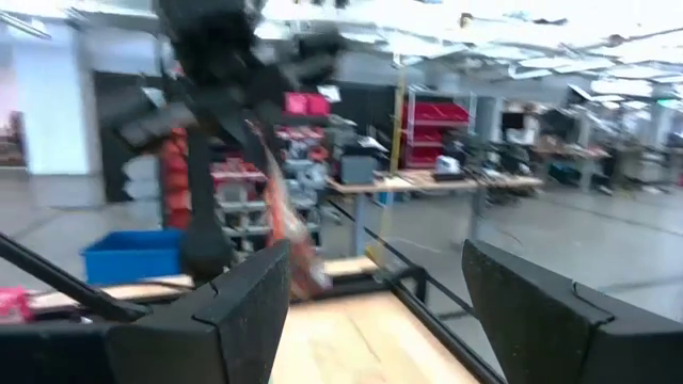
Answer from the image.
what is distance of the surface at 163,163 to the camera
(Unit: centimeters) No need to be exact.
234 cm

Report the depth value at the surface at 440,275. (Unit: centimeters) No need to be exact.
273 cm

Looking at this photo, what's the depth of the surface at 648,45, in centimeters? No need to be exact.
477 cm

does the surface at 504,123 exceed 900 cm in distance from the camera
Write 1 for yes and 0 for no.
0

